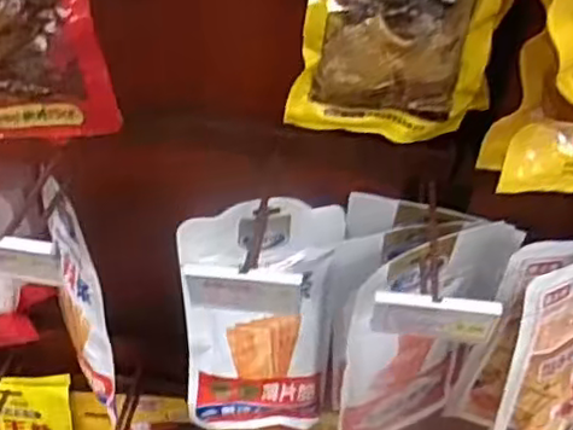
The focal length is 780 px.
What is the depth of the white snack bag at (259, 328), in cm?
72.6
